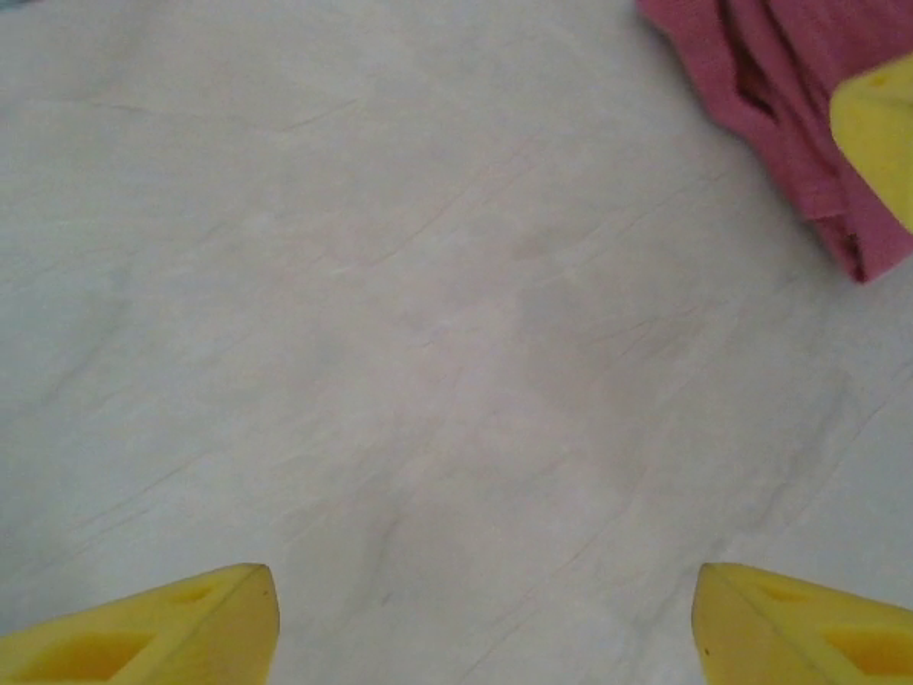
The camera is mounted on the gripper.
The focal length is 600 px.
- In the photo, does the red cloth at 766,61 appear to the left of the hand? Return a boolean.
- false
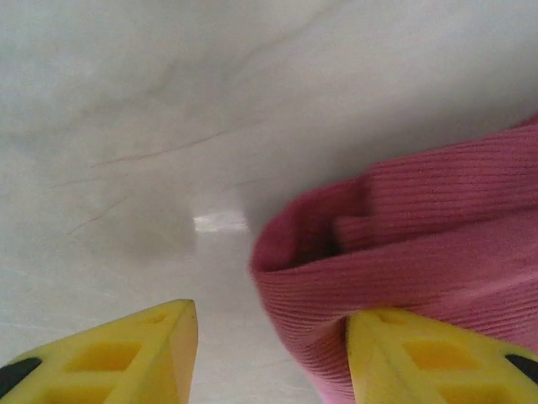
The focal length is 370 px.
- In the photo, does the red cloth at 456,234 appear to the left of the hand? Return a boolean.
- false
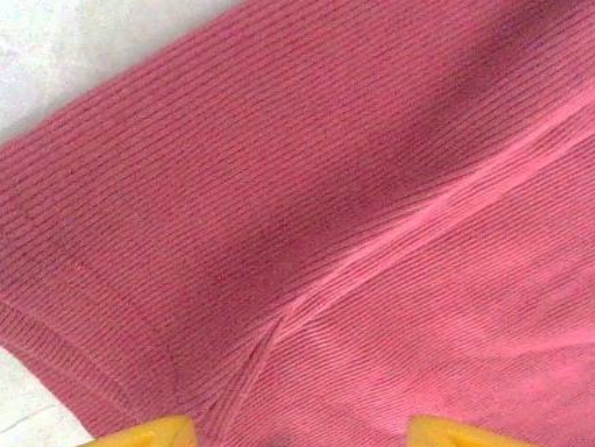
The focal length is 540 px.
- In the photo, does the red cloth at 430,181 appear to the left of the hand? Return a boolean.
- false
